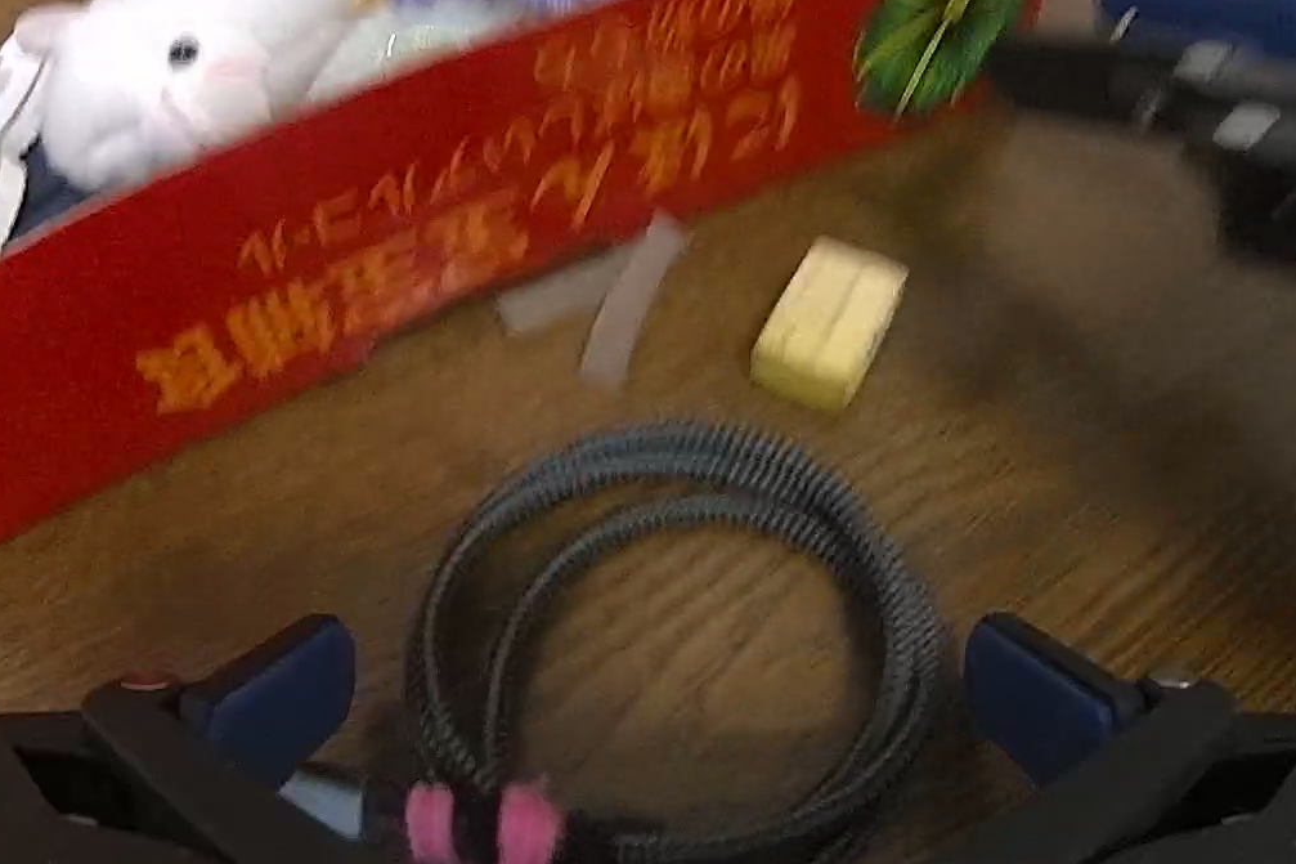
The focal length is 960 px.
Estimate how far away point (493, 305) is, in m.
0.21
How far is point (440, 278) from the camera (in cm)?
19.8
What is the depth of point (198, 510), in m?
0.19
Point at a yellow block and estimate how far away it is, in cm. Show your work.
Location: (828, 325)
Edges: (776, 301), (878, 348)
Apparent span = sqrt((878 - 776)**2 + (348 - 301)**2) = 112 px
Real span ~ 2.3 cm
Distance = focal length * real span / apparent span = 960 * 2.3 / 112 = 19.7 cm
